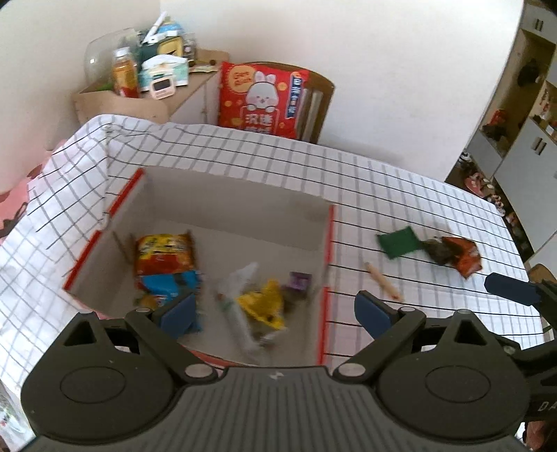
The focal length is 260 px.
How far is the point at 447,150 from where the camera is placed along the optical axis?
1.131 meters

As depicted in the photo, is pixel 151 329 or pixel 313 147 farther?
pixel 313 147

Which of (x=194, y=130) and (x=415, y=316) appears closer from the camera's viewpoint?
(x=415, y=316)

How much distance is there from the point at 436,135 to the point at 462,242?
0.970 m

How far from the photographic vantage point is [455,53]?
73.1cm

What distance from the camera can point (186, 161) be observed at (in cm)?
50.5

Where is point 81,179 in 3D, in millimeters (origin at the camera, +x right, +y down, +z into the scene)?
(-393, -106, 414)

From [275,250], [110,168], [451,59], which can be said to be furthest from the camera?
[451,59]

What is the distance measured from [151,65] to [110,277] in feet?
2.262

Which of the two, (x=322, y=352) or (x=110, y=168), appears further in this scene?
(x=110, y=168)

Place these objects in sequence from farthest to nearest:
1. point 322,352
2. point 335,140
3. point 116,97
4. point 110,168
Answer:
point 335,140 > point 116,97 > point 110,168 > point 322,352

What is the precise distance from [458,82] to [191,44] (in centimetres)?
118.8

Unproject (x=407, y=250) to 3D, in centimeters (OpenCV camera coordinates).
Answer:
(23.6, 3.4, 42.5)

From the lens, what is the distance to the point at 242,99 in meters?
0.940

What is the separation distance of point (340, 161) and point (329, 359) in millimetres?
428

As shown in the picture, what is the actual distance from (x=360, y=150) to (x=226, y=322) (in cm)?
117.6

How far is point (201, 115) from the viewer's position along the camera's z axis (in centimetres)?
83.0

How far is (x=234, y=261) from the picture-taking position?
37.4cm

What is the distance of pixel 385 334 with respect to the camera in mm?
75

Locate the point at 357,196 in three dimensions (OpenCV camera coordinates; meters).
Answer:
(0.163, -0.070, 0.502)

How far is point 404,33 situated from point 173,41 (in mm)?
916

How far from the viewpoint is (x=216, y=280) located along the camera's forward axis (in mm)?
352

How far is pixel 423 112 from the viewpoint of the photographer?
3.314 ft
